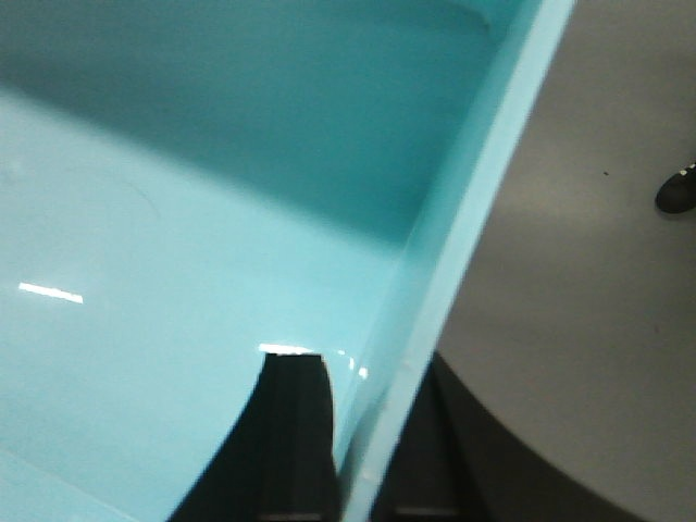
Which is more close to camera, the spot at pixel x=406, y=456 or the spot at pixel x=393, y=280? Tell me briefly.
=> The spot at pixel x=406, y=456, it seems.
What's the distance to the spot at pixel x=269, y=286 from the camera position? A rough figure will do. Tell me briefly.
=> 0.19 meters.
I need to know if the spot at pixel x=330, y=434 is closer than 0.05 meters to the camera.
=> no
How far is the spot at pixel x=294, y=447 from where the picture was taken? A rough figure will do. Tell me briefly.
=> Estimated at 0.08 meters.
